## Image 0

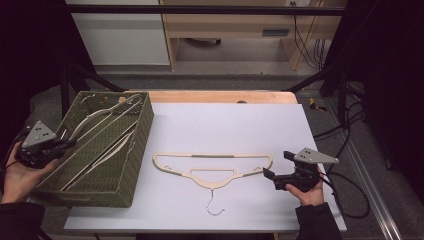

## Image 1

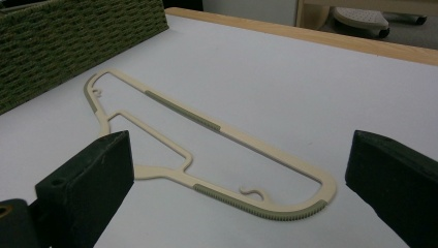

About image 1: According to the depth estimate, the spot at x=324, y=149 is 9.3 in from the camera.
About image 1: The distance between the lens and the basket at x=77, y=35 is 15.4 in.
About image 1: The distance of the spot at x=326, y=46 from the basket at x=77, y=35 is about 17.0 in.
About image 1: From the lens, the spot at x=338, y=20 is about 63.9 in away.
